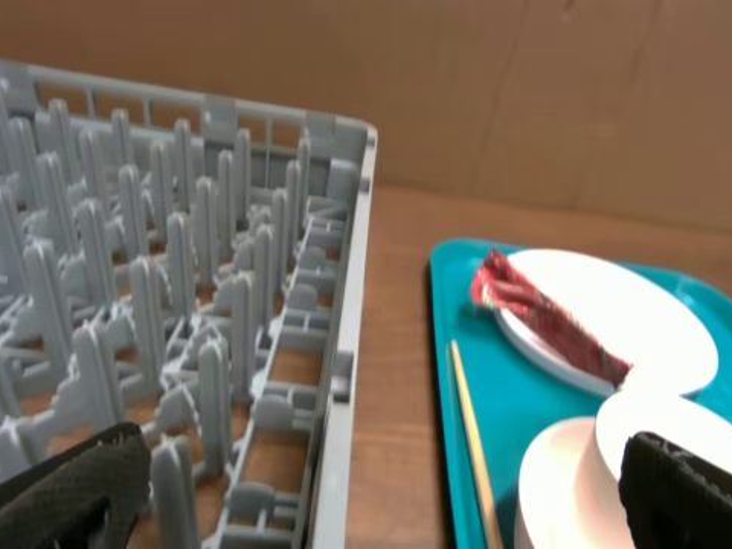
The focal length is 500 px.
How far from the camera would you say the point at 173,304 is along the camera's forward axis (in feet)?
1.09

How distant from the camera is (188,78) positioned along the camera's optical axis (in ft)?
1.79

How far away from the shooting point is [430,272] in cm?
43.8

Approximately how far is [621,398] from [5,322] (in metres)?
0.35

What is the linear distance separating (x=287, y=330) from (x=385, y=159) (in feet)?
1.06

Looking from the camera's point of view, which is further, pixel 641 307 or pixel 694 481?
pixel 641 307

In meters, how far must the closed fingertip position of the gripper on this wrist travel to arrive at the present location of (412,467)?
0.20

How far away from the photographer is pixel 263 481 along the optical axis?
10.22 inches

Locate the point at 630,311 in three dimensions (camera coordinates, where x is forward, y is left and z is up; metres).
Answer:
(0.434, -0.238, -0.034)

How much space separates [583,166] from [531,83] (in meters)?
0.13

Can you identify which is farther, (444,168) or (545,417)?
(444,168)

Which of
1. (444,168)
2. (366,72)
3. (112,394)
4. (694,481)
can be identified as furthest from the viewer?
(444,168)

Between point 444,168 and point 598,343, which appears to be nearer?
point 598,343

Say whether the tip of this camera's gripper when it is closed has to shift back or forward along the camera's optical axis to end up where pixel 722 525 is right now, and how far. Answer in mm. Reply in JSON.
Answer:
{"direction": "back", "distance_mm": 29}

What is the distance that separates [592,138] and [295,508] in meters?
0.54

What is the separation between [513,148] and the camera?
59.2 centimetres

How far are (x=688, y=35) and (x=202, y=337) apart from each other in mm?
583

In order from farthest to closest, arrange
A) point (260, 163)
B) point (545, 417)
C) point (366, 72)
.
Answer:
1. point (366, 72)
2. point (260, 163)
3. point (545, 417)

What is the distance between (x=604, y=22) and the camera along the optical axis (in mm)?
513

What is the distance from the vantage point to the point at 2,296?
0.33 meters

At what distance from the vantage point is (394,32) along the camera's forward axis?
51.7 cm

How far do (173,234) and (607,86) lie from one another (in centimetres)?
50.1

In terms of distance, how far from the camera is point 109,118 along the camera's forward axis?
490mm

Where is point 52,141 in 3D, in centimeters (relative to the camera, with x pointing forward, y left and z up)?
(46.0, 28.5, 12.2)

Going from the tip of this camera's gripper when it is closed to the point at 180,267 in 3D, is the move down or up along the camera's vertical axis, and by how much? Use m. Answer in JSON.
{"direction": "up", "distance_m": 0.038}

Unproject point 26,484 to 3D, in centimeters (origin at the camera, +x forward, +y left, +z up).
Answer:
(6.9, 4.6, -2.9)

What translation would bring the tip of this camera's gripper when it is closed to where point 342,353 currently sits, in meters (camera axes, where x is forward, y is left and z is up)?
(0.113, 0.013, 0.001)
